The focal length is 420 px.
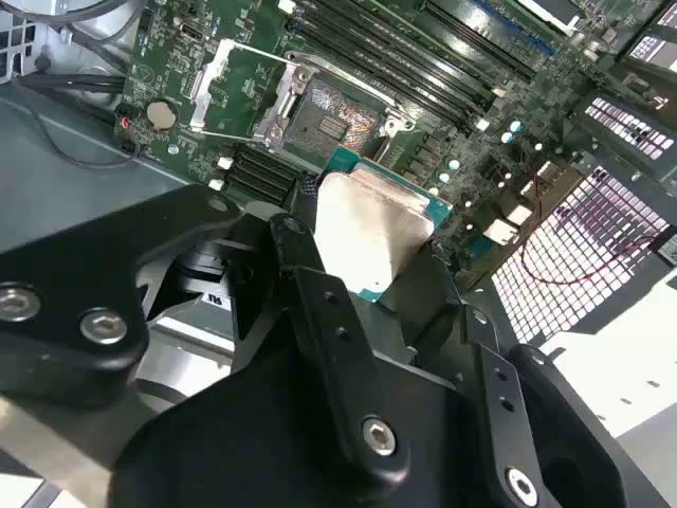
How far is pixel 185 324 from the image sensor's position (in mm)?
220

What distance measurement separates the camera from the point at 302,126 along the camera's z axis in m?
0.303

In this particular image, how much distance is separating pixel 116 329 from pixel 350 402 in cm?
3.6

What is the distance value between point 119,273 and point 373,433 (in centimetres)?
4.8

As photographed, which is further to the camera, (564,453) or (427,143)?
(427,143)

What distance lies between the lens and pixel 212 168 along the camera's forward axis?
329 mm

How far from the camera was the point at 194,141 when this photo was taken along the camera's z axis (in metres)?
0.316

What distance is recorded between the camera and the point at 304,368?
0.243ft

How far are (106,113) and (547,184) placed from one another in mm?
339

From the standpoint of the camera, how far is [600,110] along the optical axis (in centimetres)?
26.8

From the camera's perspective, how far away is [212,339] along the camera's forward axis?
22.5 cm

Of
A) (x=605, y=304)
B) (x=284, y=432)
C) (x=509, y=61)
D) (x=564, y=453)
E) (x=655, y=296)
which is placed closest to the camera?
(x=284, y=432)

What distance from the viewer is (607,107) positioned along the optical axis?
26.3 cm

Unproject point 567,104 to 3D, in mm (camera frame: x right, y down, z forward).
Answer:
(163, -104, 292)

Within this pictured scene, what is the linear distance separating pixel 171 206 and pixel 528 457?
85 mm

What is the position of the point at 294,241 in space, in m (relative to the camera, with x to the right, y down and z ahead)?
(-0.010, -0.003, 0.105)

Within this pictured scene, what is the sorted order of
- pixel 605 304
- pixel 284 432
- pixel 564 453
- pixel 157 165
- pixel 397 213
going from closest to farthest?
pixel 284 432
pixel 564 453
pixel 397 213
pixel 605 304
pixel 157 165

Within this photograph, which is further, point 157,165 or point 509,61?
point 157,165

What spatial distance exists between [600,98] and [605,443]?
0.856 ft

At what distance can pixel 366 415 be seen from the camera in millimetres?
63

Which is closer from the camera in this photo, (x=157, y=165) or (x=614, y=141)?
(x=614, y=141)

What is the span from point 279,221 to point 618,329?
196 mm

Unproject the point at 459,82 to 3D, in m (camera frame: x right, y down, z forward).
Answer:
(0.084, -0.116, 0.284)
